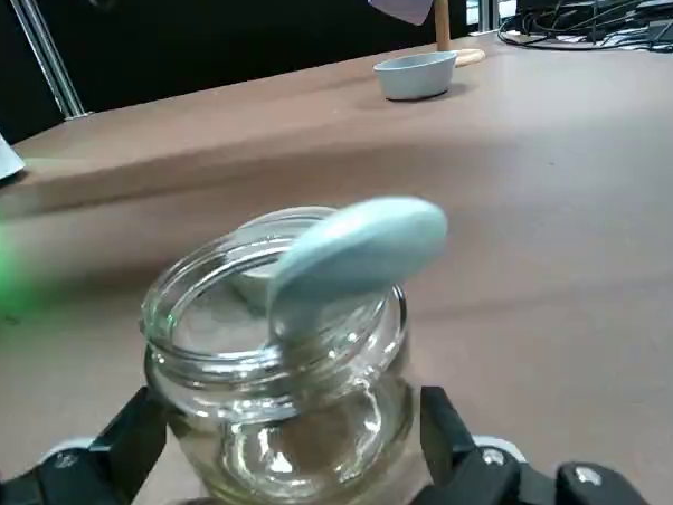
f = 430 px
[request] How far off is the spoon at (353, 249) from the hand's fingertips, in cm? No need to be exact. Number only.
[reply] 6
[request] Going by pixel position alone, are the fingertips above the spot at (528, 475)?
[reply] yes
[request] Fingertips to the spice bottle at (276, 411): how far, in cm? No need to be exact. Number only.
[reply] 4
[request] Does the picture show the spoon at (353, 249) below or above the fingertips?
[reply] above
